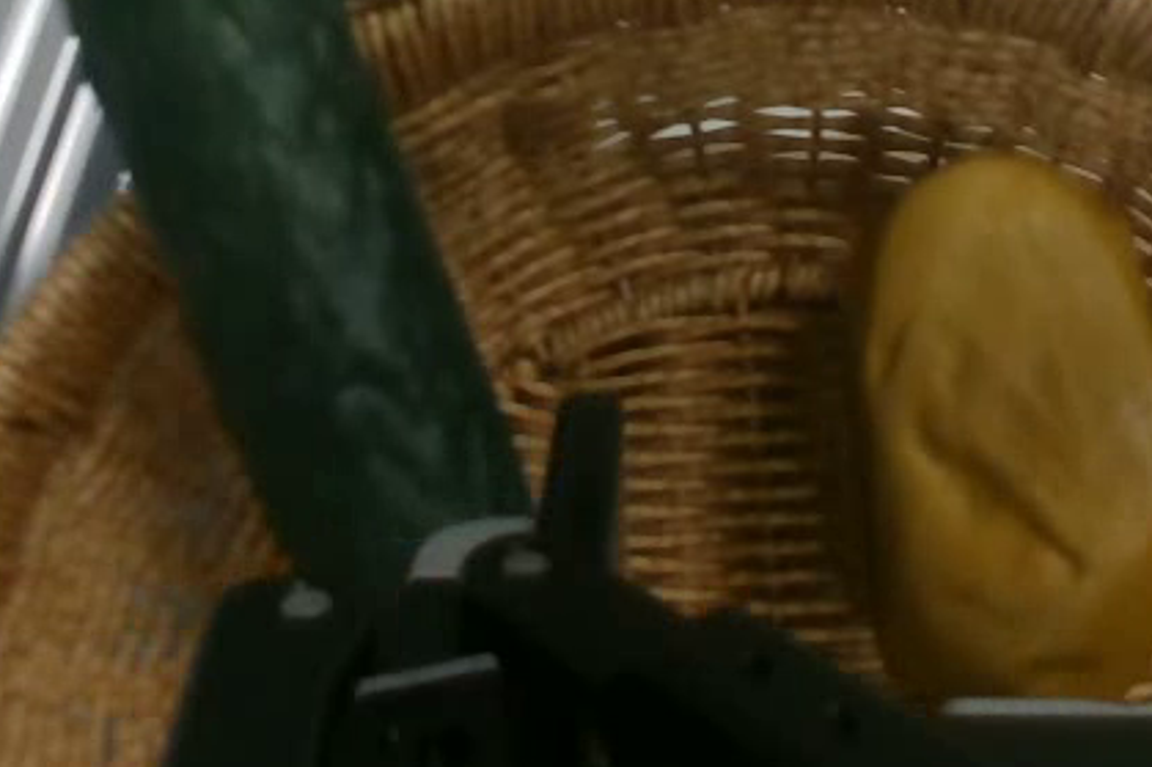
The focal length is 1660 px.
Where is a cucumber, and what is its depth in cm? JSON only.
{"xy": [232, 83], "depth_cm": 23.0}
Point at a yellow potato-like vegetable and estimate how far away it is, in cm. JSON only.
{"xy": [1032, 556], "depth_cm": 24.0}
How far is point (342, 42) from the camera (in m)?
0.24
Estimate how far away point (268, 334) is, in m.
0.23
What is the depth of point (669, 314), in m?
0.32
